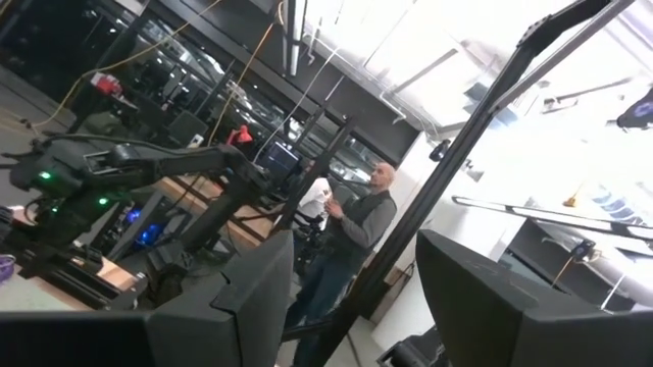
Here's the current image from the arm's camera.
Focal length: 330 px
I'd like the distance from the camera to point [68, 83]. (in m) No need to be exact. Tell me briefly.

Maybe 3.9 metres.

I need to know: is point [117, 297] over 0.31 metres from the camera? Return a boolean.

true

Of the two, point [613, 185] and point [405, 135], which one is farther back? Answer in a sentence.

That's point [405, 135].

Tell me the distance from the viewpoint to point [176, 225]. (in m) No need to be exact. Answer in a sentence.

It's about 2.6 metres away.

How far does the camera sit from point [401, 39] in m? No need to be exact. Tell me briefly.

Maybe 3.6 metres.

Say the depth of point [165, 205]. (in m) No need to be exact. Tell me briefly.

About 2.0 metres from the camera.

